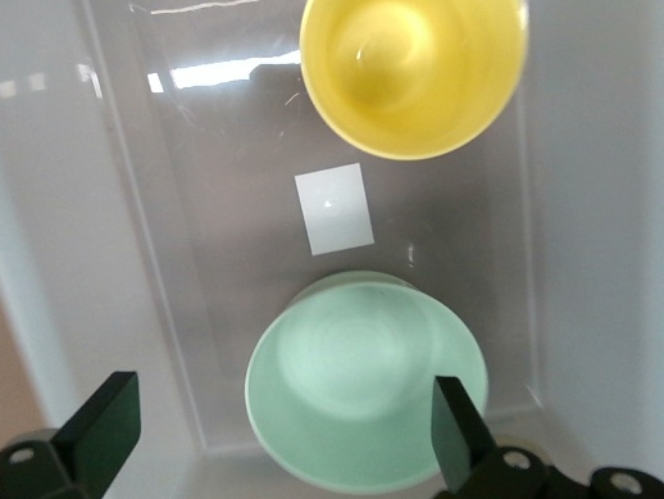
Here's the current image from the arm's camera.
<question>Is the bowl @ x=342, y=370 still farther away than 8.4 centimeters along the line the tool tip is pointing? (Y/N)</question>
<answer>Y</answer>
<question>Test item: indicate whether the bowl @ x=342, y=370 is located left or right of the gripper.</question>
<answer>right</answer>
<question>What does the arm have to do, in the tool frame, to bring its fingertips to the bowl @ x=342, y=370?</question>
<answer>2.4 centimeters to the right / 4.0 centimeters down / 12.6 centimeters forward</answer>
